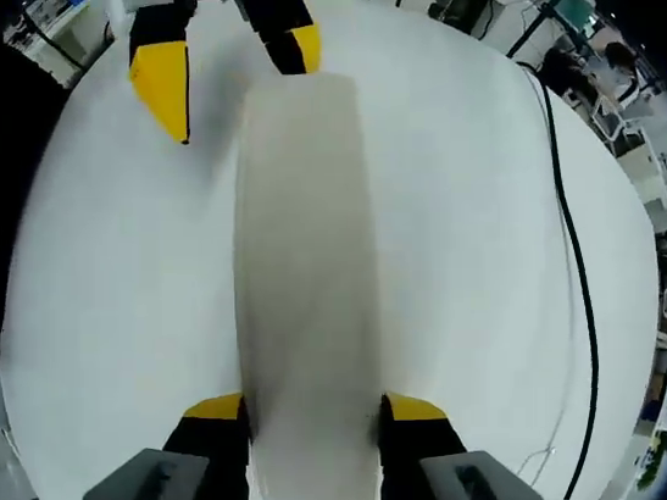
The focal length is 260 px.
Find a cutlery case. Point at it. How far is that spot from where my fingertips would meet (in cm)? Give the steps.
Where the fingertips would meet: pixel (329, 388), depth ~ 12.8 cm
Cutlery case: pixel (306, 290), depth ~ 9.8 cm
Ahead = object depth - fingertip depth = 9.8 - 12.8 = -3.0 cm
Right of the fingertips ~ -1.2 cm
Down from the fingertips ~ -5.3 cm
Straight-line distance = sqrt(ahead**2 + right**2 + down**2) = sqrt((-3.0)**2 + (-1.2)**2 + (-5.3)**2) = 6.2 cm
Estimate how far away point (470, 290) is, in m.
0.13
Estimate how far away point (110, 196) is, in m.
0.13
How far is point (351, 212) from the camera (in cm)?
10.1
